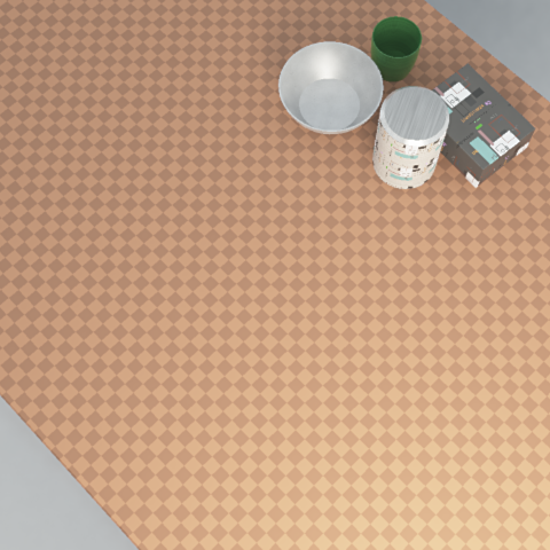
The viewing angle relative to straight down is 21°.
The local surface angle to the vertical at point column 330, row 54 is 27°.
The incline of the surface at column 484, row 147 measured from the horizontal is 0°.
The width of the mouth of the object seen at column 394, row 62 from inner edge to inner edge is 2.2 in.
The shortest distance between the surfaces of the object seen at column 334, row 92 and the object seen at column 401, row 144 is 0.7 in.
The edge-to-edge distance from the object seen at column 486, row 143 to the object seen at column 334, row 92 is 1.5 in.
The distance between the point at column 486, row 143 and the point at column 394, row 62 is 5.7 in.
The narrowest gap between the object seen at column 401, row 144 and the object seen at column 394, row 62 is 2.6 in.
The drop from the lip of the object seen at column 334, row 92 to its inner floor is 1.6 in.
